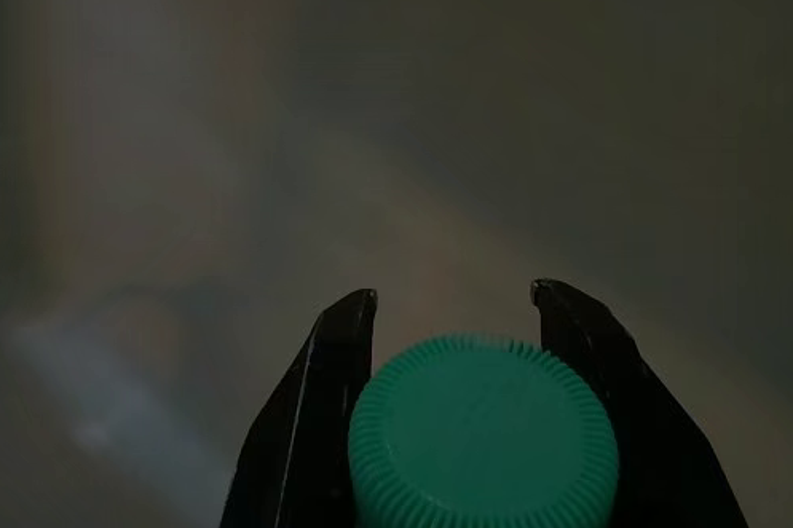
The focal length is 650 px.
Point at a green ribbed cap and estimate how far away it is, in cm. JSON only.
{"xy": [484, 445], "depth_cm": 6.6}
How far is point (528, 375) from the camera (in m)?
0.073
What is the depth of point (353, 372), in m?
0.080
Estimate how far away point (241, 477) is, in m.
0.068
